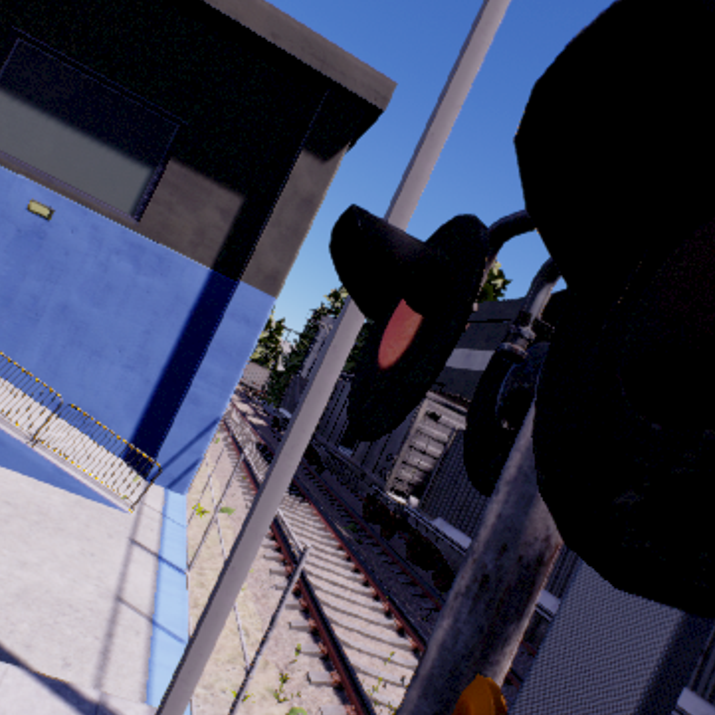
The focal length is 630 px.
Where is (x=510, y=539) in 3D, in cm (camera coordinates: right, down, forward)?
(33, 39, 135)

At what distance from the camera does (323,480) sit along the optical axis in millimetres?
26662

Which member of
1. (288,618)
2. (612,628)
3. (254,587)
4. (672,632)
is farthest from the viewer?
(254,587)

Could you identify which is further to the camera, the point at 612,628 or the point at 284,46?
the point at 284,46

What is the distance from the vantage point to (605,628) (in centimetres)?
106

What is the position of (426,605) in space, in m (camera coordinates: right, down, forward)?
(1.57, 5.63, 14.22)

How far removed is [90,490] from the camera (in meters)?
11.1

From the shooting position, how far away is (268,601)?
1007 cm

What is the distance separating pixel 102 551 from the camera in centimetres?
899

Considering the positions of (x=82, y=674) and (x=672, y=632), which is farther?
(x=82, y=674)

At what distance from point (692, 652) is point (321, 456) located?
27244 mm

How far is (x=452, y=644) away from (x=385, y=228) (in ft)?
3.55

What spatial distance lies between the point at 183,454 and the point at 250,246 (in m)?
5.13

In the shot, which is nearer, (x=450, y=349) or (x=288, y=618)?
(x=450, y=349)

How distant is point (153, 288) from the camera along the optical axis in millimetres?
14599

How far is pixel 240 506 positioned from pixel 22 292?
23.4 ft

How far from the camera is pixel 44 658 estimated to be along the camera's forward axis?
5827 millimetres

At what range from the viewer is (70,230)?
14.1 meters

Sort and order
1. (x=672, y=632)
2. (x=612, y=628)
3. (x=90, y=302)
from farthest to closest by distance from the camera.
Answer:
(x=90, y=302), (x=612, y=628), (x=672, y=632)

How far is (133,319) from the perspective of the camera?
14.5 m

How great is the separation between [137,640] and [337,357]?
4263 millimetres

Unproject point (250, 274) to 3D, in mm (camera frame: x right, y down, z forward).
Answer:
(-2481, -1907, 14696)

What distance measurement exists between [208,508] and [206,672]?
7.71 metres
